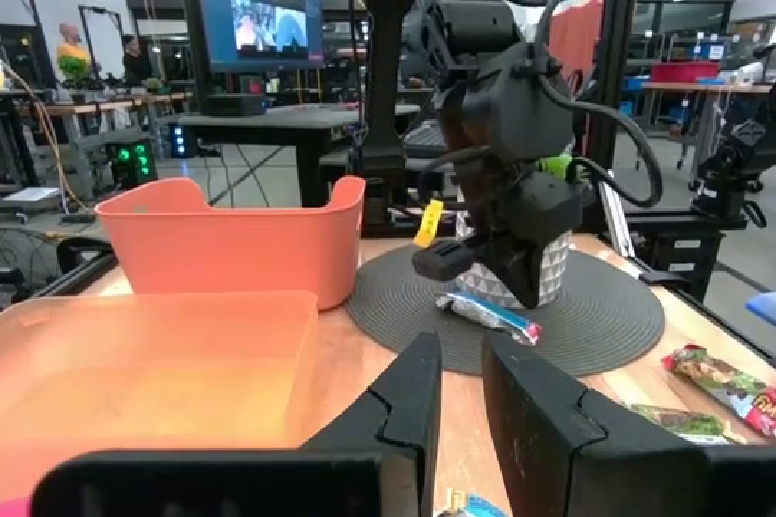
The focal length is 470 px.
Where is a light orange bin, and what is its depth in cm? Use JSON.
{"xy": [191, 246], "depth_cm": 46.7}
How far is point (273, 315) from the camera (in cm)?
42.2
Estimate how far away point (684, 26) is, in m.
4.546
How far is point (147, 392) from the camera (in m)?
0.382
